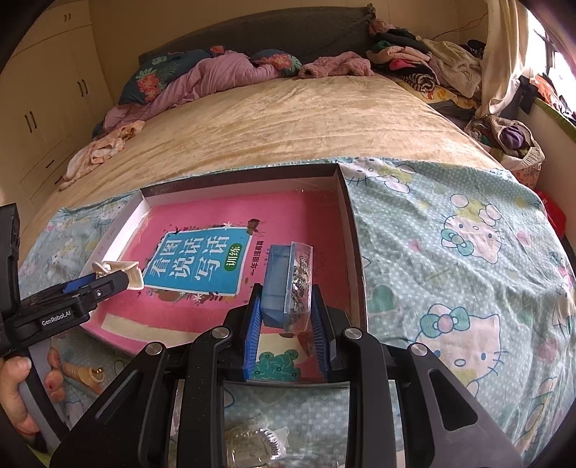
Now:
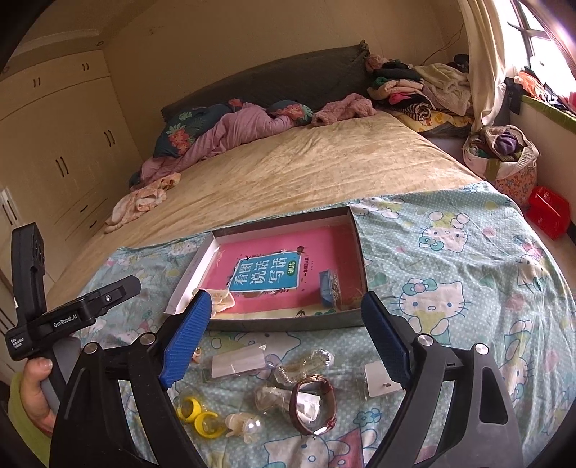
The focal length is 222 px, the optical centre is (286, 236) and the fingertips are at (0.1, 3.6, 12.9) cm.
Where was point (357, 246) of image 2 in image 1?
[348, 230]
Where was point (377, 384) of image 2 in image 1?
out of view
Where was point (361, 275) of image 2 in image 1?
[352, 287]
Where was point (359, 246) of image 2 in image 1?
[351, 230]
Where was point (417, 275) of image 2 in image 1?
[442, 298]
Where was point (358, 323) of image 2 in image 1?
[338, 384]
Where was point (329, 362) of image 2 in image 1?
[278, 452]
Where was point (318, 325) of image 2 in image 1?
[265, 382]
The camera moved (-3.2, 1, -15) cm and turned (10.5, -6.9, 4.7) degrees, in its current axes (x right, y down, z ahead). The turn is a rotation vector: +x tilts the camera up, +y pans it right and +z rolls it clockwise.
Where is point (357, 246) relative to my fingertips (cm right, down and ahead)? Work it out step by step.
In image 1: (348, 230)
Lens distortion: too large to triangulate
Estimated depth ≈ 33.5 cm
Right of the camera ≈ 11.2 cm
Down from the camera ≈ 1.6 cm
Offset = (right, down, depth) - fingertips = (11.2, 1.6, 33.5) - (0.1, 3.6, 12.9) = (11.1, -2.0, 20.6) cm
Between the fingers? no
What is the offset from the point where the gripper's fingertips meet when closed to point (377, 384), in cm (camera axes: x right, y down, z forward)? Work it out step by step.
In image 1: out of view, so can't triangulate
Estimated depth ≈ 17.6 cm
Right of the camera ≈ 9.5 cm
Down from the camera ≈ 15.3 cm
Offset = (right, down, depth) - fingertips = (9.5, 15.3, 17.6) - (0.1, 3.6, 12.9) = (9.4, 11.7, 4.7) cm
Between the fingers? no
